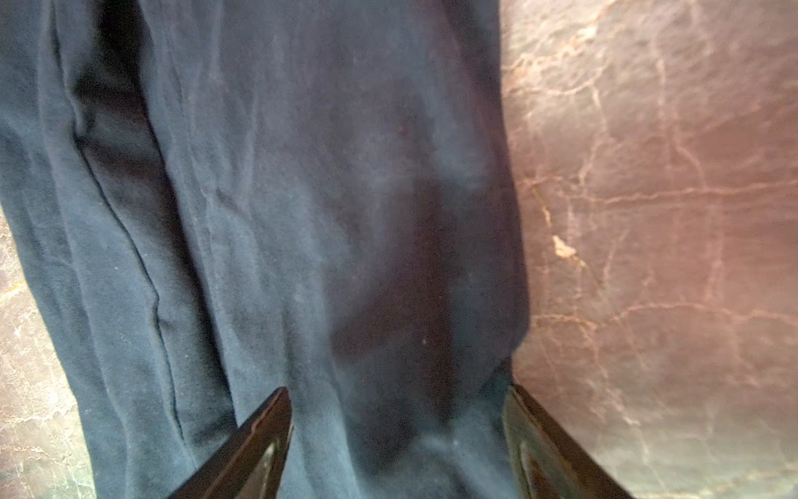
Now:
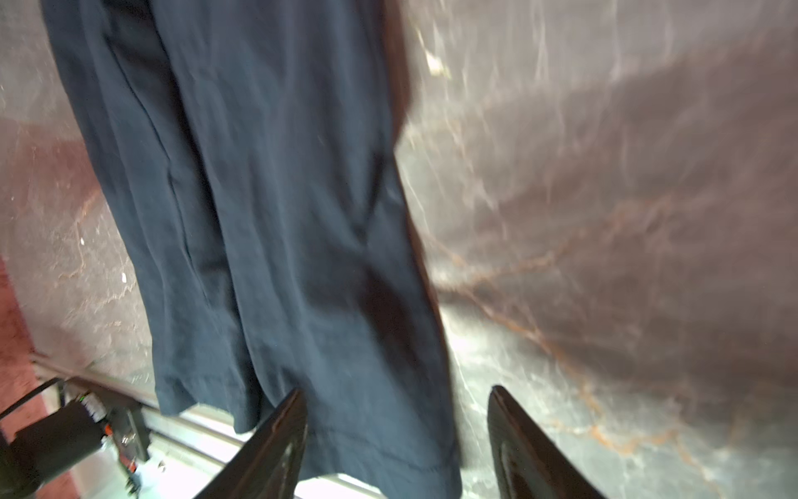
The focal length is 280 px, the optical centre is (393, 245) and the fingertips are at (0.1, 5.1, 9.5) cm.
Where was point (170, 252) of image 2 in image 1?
[143, 402]
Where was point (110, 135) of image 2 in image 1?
[61, 241]
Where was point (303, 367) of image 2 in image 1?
out of view
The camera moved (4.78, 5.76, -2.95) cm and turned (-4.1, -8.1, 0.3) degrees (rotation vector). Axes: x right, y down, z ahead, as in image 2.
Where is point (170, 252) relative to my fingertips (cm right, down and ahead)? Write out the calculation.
Match in image 1: (143, 402)
Lens distortion: small
With the camera's turn undone = (143, 402) rotated by (4.1, 8.1, -0.3) degrees = (214, 363)
Shift in y = 363 − 252 = 111 px
Pixels from centre = 363 − 245 = 118 px
Depth = (focal length × move down − pixels from centre × move ahead) / shift = (280 × 5.76 − 118 × (-2.95)) / 111 = (1612.8 − (-348.1)) / 111 = 1960.9 / 111 = 17.7 cm
Right of the camera = (x − centre x) × depth / focal length = (170 − 393) × 17.7 / 280 = -14.1 cm
Down from the camera = (y − centre y) × depth / focal length = (252 − 245) × 17.7 / 280 = 0.4 cm
Offset = (right, down, depth) − fingertips = (-14.1, 0.4, 17.7) − (0.1, 5.1, 9.5) = (-14.2, -4.7, 8.2) cm
Between the fingers? no
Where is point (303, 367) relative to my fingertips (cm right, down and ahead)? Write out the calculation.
Match in image 1: out of view, so can't triangulate
Depth by eye ≈ 16.3 cm
Right of the camera ≈ -5.3 cm
Down from the camera ≈ 6.6 cm
Offset = (right, down, depth) − fingertips = (-5.3, 6.6, 16.3) − (0.1, 5.1, 9.5) = (-5.4, 1.5, 6.8) cm
Between the fingers? no
